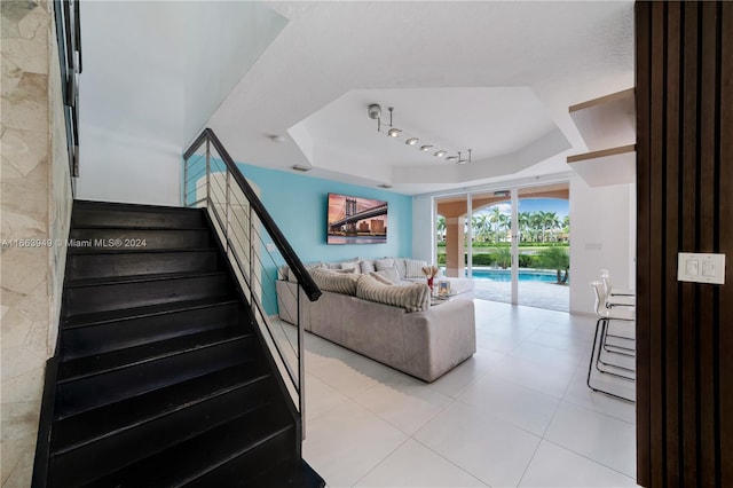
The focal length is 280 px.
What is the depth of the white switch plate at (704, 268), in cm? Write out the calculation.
Opposite edges: (677, 267), (725, 269)
Physical span: about 20.5 cm
Apparent span = sqrt((725 - 677)^2 + (269 - 267)^2) = 48 px
Distance = focal length * physical span / apparent span = 280 * 20.5 / 48 = 119.6 cm
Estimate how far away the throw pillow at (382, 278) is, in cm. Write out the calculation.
Opposite edges: (369, 271), (392, 285)
Physical span: about 34.0 cm
Apparent span = sqrt((392 - 369)^2 + (285 - 271)^2) = 27 px
Distance = focal length * physical span / apparent span = 280 * 34.0 / 27 = 352.6 cm
